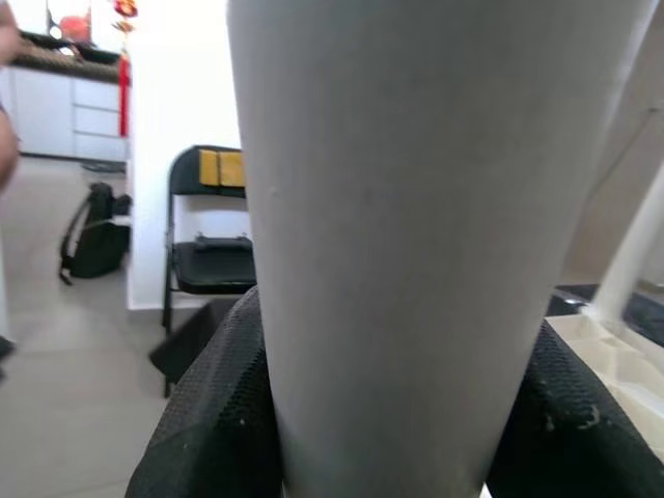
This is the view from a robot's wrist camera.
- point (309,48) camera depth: 4.4 centimeters
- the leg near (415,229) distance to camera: 4.9 centimeters
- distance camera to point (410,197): 4.7 centimeters
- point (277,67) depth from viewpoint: 4.7 centimeters
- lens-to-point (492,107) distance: 4.3 centimeters
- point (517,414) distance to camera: 6.0 centimeters
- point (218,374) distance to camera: 6.0 centimeters
